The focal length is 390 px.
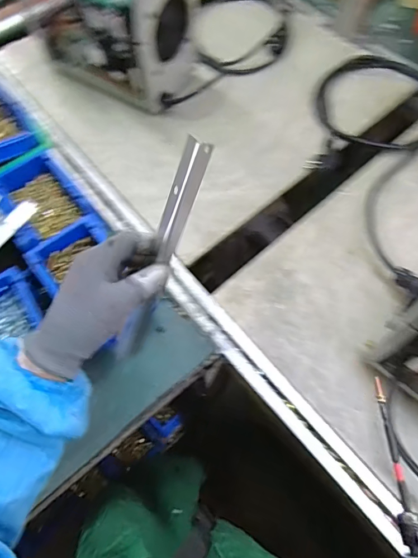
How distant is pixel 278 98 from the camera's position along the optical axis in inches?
29.21

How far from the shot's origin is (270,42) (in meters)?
0.773

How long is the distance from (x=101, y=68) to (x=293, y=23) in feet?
1.402

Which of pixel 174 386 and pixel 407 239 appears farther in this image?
pixel 407 239

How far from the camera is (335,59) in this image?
778 millimetres

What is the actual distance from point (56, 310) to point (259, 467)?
94.7 centimetres

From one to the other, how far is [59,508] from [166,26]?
942 millimetres

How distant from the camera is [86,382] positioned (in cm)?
36.2

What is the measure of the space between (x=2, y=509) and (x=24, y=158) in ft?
1.629

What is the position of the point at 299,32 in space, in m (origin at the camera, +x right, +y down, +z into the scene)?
(0.197, -0.533, 0.818)

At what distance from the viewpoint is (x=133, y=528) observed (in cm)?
43.4

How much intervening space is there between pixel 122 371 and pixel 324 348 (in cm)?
27.7

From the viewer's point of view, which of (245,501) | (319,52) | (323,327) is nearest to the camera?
(323,327)

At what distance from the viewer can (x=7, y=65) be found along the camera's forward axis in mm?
824

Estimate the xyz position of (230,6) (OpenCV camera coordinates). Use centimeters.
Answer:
(4.8, -60.8, 83.6)

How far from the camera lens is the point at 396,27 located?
81.8cm

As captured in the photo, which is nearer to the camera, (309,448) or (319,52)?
(309,448)

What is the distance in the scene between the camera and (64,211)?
591 millimetres

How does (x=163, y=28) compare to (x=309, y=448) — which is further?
(x=163, y=28)

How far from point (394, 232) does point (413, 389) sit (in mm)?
233

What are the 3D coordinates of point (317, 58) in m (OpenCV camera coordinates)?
(0.222, -0.453, 0.781)

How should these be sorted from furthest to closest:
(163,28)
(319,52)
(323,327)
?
1. (319,52)
2. (163,28)
3. (323,327)

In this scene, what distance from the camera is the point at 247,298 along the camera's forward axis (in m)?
0.588
